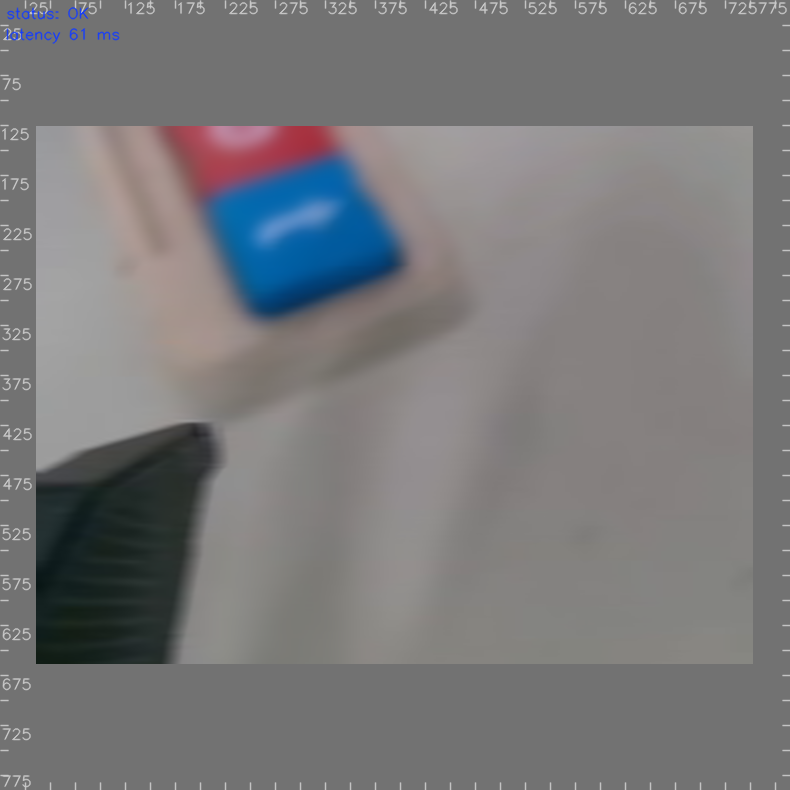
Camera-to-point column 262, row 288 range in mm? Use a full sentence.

Seen from the camera, point column 262, row 288 lies at a depth of 186 millimeters.

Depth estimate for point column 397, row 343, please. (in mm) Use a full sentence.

From the viewpoint of this photo, point column 397, row 343 is 188 millimeters away.

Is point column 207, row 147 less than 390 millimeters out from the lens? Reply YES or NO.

YES.

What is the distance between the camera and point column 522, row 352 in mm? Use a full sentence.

Along the camera's viewing axis, point column 522, row 352 is 182 millimeters out.

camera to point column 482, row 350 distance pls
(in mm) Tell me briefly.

The scene depth at point column 482, row 350 is 184 millimeters.

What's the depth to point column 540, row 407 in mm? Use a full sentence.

From the look of it, point column 540, row 407 is 174 millimeters from the camera.

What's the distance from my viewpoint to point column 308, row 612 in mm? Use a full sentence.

From where the picture was taken, point column 308, row 612 is about 156 millimeters away.

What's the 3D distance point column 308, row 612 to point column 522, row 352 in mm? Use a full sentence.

A straight line from point column 308, row 612 to point column 522, row 352 would be 66 millimeters long.

